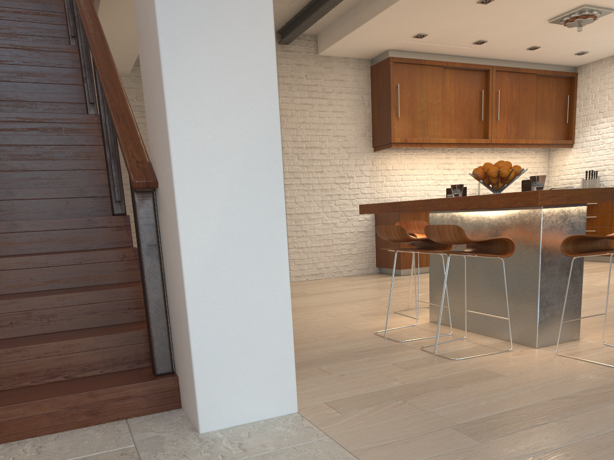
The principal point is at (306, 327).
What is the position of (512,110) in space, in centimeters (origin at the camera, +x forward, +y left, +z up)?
(744, -292, 309)

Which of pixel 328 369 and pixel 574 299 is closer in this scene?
pixel 328 369

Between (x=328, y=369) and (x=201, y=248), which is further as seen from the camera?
(x=328, y=369)

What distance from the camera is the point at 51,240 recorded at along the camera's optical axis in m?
3.01

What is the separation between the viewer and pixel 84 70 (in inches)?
152

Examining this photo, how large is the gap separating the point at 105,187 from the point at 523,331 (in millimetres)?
2767

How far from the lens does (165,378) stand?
2.42m

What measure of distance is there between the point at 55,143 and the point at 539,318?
3373 mm

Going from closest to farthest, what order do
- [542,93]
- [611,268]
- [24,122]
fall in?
[24,122] < [611,268] < [542,93]

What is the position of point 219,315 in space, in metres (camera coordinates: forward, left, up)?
(2.12, 0.35, 0.05)

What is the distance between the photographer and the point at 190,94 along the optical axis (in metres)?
1.92

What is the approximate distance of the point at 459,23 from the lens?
18.7 ft

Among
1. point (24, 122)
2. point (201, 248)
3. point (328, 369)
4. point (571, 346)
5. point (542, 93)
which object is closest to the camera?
point (201, 248)

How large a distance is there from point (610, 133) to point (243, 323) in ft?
24.8

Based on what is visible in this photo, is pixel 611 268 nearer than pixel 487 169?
No

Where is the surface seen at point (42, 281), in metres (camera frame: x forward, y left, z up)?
(2.80, 1.42, 0.24)

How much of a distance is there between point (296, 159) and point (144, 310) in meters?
4.41

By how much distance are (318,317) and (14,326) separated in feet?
8.09

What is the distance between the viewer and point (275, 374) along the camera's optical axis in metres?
2.26

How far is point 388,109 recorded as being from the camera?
663 centimetres

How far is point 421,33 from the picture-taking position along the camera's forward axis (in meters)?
5.94

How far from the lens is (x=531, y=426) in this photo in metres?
2.06

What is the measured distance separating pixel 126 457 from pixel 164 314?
0.71 metres
